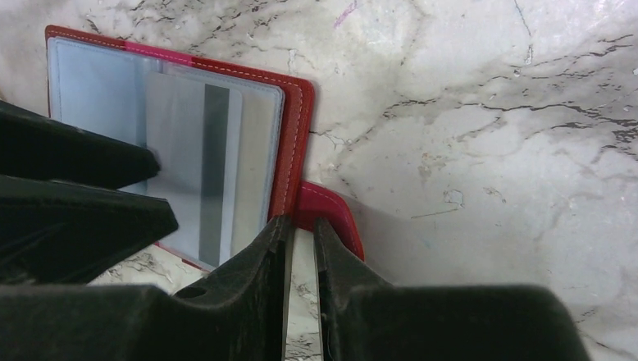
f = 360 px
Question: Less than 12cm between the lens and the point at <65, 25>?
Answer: No

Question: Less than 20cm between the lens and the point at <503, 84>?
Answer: Yes

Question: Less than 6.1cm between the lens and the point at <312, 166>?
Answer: No

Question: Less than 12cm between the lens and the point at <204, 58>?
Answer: No

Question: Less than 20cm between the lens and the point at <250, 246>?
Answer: Yes

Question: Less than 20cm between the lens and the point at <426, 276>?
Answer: Yes

